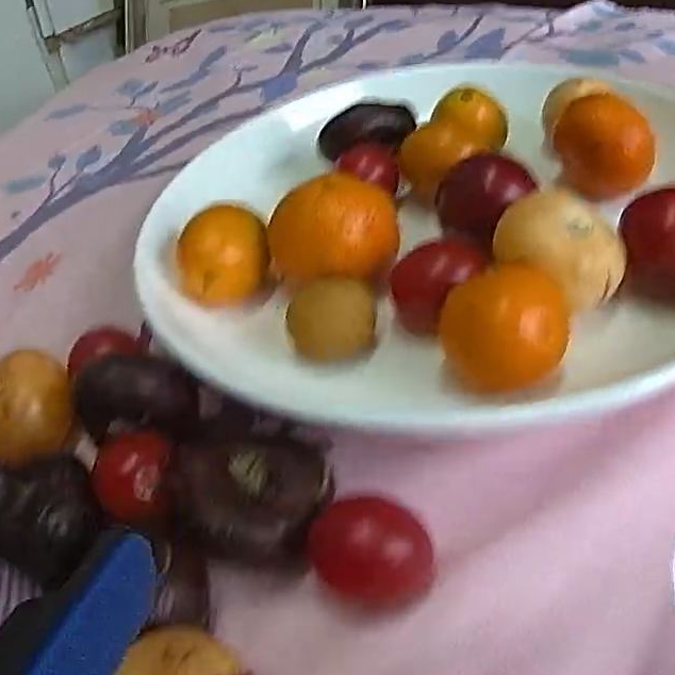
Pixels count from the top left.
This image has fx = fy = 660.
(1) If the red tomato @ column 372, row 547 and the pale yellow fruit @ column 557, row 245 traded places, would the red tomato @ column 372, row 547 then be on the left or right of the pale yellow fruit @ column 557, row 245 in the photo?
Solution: Right.
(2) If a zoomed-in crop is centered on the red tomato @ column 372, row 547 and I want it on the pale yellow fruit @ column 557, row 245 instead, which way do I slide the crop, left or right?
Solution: Right.
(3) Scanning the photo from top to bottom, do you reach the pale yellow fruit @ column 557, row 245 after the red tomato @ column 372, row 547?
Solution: No.
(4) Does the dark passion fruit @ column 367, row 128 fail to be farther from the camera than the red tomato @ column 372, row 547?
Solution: No.
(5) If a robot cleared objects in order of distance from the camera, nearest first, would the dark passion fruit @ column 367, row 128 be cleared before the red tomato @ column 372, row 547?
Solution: No.
